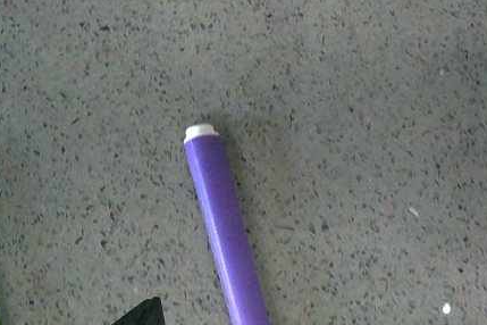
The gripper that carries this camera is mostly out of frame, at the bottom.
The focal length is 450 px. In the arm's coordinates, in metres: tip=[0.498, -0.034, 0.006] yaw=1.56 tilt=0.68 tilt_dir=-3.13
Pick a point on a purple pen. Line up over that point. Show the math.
Purple pen: pixel (204, 152)
Where the gripper would land: (322, 306)
Offset right in the image ≈ -0.050 m
Offset up in the image ≈ 0.061 m
Image right, in the arm's axes = (cos(yaw), sin(yaw)) = (cos(1.56), sin(1.56)) = (0.011, 1.000)
Image up, in the arm's axes = (-sin(yaw), cos(yaw)) = (-1.000, 0.011)
Move = offset right * image right + offset up * image up = -0.050 * (0.011, 1.000) + 0.061 * (-1.000, 0.011) = (-0.062, -0.049) m
Goal = tip + move = (0.498, -0.034) + (-0.062, -0.049) = (0.436, -0.083) m
Distance to move = sqrt((-0.062)^2 + (-0.049)^2) = 0.079 m
Lined up already (within 0.02 m)? 0.079 >= 0.02, so no
